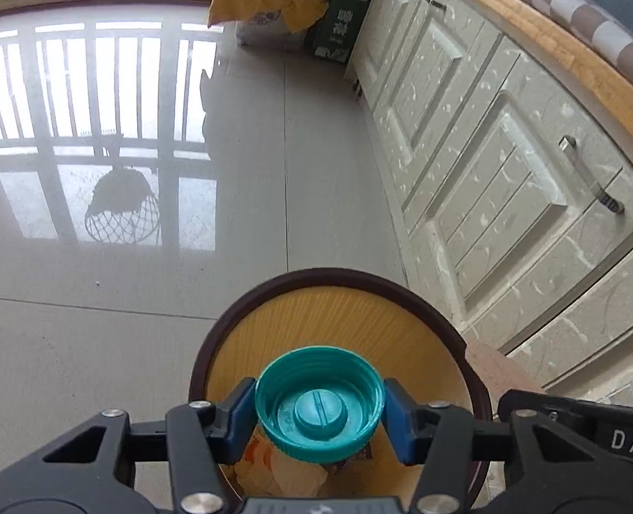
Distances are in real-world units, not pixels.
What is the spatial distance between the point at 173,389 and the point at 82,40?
129.8 centimetres

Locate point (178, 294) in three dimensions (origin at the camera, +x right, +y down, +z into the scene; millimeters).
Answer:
(-216, 55, 596)

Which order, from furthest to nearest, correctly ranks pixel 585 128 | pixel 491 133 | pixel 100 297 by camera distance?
pixel 100 297
pixel 491 133
pixel 585 128

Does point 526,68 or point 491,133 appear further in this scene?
point 491,133

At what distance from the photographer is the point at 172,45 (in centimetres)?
114.6

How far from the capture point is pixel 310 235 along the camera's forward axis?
2.434 ft

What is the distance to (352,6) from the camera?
110.8 centimetres

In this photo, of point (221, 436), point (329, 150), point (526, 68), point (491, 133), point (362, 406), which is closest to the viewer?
point (221, 436)

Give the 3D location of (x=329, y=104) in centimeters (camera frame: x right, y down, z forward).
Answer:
(3.5, -43.5, 108.2)

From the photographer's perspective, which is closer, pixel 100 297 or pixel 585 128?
pixel 585 128

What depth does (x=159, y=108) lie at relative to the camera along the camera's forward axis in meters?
0.90

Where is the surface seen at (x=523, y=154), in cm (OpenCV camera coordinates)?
(24.2, -12.6, 41.7)

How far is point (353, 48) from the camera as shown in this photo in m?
1.15

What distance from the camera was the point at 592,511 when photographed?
45 millimetres

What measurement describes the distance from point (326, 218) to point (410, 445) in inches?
27.45

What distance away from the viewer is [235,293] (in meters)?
0.62

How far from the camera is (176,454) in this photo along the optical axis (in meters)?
0.07

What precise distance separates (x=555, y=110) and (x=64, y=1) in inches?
79.86

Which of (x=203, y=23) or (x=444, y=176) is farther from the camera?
(x=203, y=23)

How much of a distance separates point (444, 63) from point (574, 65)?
0.35 m

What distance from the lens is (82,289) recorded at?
0.55 metres

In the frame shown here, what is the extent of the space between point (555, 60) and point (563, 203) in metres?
0.16

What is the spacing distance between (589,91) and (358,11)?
1.06m
